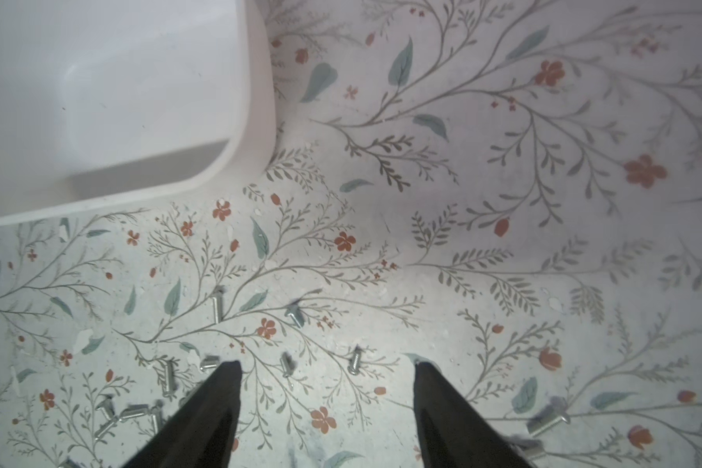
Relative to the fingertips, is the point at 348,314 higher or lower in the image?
higher

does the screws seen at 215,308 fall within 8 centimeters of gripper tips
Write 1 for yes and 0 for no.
0

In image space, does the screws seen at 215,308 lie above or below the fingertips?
above

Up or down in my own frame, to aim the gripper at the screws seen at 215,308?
down

